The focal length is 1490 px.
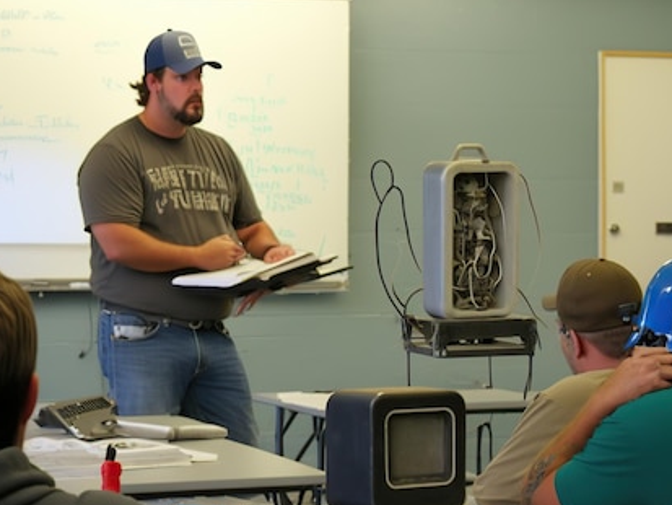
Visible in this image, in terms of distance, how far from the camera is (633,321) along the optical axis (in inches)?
112

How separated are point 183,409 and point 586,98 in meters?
3.74

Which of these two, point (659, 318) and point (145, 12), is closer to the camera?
point (659, 318)

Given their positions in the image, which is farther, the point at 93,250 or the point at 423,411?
the point at 93,250

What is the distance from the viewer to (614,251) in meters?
7.58

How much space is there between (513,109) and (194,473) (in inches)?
184

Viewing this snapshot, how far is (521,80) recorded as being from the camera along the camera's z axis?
294 inches

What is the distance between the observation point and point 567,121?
752cm

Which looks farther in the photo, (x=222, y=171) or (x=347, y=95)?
(x=347, y=95)

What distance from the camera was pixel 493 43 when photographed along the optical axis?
743 centimetres

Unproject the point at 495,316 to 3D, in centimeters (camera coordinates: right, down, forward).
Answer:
(34, 14, 316)

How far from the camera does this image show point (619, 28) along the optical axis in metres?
7.58

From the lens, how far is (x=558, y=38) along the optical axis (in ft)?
24.6

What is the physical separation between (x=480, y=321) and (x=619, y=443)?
2.24 ft

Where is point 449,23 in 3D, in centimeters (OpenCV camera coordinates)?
(57, -113, 738)

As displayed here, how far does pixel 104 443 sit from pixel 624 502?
1.41 meters

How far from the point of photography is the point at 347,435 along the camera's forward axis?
100 inches

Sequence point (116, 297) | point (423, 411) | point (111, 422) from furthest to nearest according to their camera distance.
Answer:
point (116, 297), point (111, 422), point (423, 411)

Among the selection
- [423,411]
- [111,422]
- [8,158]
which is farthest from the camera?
[8,158]

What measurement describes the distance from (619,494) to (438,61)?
5.05m

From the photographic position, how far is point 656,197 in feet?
24.9

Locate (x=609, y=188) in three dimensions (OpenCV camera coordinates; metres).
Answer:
(1.39, -0.33, 7.57)

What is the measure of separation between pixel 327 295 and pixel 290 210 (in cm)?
48
